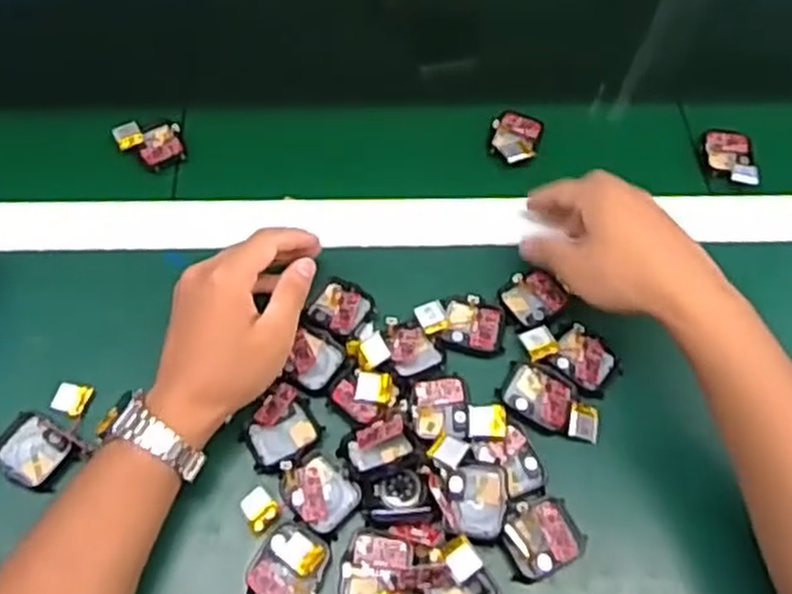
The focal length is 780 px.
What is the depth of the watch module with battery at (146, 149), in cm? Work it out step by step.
Edge pixels: (115, 146), (186, 146)
Physical span: about 5.5 cm
Span in the image = 186 - 115 = 71 px
Depth = focal length * physical span / span in the image = 780 * 5.5 / 71 = 60.4 cm
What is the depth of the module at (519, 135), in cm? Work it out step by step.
Edge pixels: (488, 138), (541, 138)
Physical span: about 4.2 cm
Span in the image = 541 - 488 = 53 px
Depth = focal length * physical span / span in the image = 780 * 4.2 / 53 = 61.8 cm
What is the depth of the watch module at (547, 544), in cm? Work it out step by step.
Edge pixels: (514, 503), (551, 576)
Physical span: about 4.7 cm
Span in the image = sqrt((551 - 514)^2 + (576 - 503)^2) = 82 px
Depth = focal length * physical span / span in the image = 780 * 4.7 / 82 = 44.7 cm
